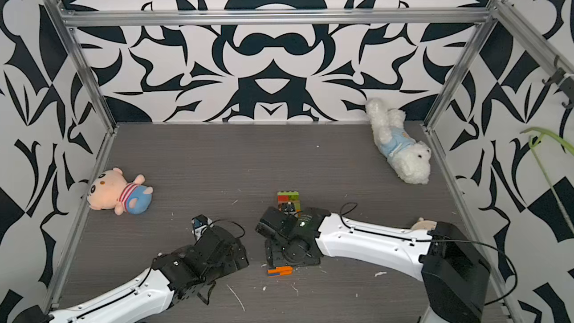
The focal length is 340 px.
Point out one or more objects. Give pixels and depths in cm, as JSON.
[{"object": "green plastic hoop", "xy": [533, 140], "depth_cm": 80.5}, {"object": "white plush dog blue shirt", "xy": [409, 157], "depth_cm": 102.0}, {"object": "pink plush pig toy", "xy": [108, 189], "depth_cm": 94.9}]
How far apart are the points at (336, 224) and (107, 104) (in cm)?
96.2
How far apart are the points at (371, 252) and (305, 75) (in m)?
0.74
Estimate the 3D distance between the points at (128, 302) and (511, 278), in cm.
95.8
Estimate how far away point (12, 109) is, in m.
0.79
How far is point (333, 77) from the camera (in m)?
1.12
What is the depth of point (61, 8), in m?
0.92
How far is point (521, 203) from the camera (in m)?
0.86
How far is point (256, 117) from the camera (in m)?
1.25
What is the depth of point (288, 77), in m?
1.14
